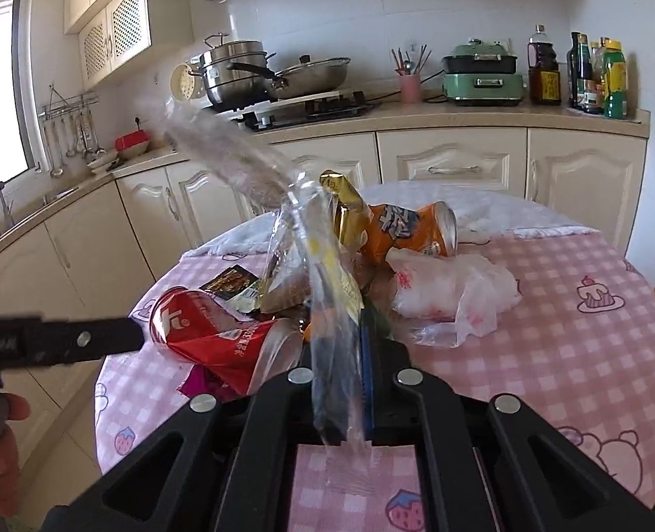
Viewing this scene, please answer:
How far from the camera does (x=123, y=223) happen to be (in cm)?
128.1

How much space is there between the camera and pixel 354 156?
818mm

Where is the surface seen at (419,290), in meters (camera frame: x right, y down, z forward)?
(0.063, 0.017, 0.210)

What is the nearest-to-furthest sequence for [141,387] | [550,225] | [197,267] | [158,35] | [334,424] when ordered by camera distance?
[334,424] < [141,387] < [550,225] < [197,267] < [158,35]

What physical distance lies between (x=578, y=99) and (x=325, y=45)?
1.04m

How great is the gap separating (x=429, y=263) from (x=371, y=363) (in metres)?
0.15

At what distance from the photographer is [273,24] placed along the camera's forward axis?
112.9 cm

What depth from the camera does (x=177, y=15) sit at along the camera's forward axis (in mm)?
1102

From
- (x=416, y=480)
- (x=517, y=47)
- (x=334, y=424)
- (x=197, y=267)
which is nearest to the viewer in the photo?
(x=334, y=424)

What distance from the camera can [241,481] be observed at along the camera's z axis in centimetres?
4.8

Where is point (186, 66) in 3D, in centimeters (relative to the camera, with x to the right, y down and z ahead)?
(-80.4, -105.9, 133.1)

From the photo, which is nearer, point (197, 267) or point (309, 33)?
point (197, 267)

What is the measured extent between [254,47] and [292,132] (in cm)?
55.3

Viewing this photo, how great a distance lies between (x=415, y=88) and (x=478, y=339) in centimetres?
108.5

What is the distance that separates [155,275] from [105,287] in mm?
321

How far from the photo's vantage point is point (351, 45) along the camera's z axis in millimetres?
1094

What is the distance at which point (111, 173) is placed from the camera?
1.18 m

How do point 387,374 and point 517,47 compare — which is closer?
point 387,374

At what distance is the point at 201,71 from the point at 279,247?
120.4 centimetres

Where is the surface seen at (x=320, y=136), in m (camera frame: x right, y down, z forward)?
(-0.025, -0.357, 0.815)

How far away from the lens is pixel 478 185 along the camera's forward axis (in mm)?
747

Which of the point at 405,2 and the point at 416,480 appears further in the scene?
the point at 405,2

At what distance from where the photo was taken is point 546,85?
70.4 centimetres
